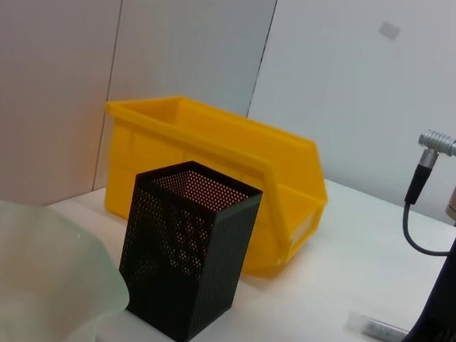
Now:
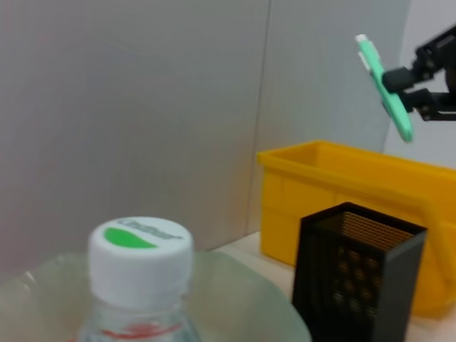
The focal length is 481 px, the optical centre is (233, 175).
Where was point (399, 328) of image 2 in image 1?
[227, 287]
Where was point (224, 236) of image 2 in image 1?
[65, 190]
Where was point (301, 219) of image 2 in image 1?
[137, 175]
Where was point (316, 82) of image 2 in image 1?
[181, 35]
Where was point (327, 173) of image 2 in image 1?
[177, 130]
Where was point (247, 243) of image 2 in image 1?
[92, 198]
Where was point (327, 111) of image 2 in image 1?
[191, 68]
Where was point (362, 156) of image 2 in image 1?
[218, 117]
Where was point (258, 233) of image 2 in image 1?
[105, 189]
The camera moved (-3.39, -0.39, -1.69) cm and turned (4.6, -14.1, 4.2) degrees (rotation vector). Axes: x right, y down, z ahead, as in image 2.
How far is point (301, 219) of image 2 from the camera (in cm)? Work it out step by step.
Match in image 1: (137, 175)
Lens distortion: small
Corrected for the turn = (137, 175) rotated by (-4.6, 14.1, -4.2) degrees = (258, 216)
Disparity in x = 258 - 301 = -43 px
Pixels from centre = 258 - 233 = 25 px
Depth = (focal length * move right - pixels from centre * move ahead) / disparity = (481 * (-3.39) - 25 * (-1.69)) / (-43) = (-1630.59 - (-42.25)) / (-43) = -1588.34 / (-43) = 36.9 cm
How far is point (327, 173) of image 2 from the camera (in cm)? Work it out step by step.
Match in image 1: (177, 130)
Lens distortion: small
Corrected for the turn = (177, 130) rotated by (-4.6, 14.1, -4.2) degrees = (294, 169)
Disparity in x = 294 - 327 = -33 px
Pixels from centre = 294 - 233 = 61 px
Depth = (focal length * move right - pixels from centre * move ahead) / disparity = (481 * (-3.39) - 61 * (-1.69)) / (-33) = (-1630.59 - (-103.09)) / (-33) = -1527.5 / (-33) = 46.3 cm
